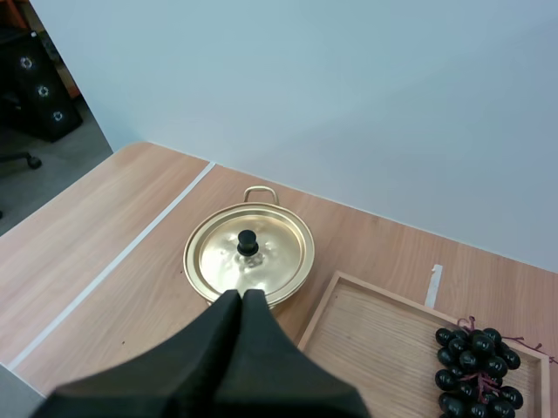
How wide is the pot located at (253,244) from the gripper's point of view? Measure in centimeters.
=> Around 16.7 cm, I'd say.
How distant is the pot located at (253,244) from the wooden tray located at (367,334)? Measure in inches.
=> Roughly 7.3 in in a straight line.
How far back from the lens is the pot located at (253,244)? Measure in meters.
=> That's 0.423 m.
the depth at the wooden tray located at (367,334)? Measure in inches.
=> It's about 16.8 in away.
